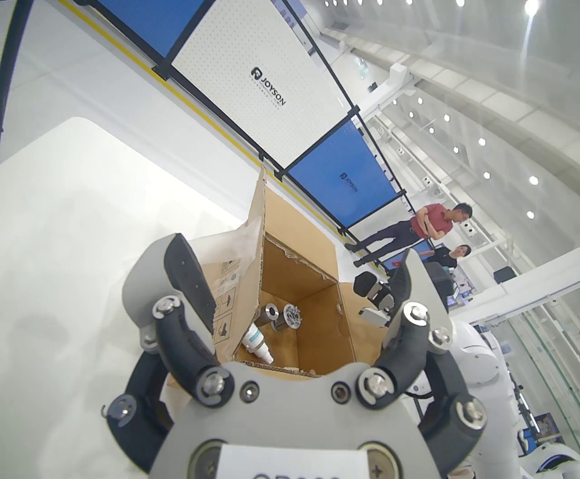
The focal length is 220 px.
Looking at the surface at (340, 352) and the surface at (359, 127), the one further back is the surface at (359, 127).
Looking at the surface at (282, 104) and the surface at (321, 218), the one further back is the surface at (321, 218).
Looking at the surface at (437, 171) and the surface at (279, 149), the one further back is the surface at (437, 171).
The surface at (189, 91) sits 2.0 meters from the camera.
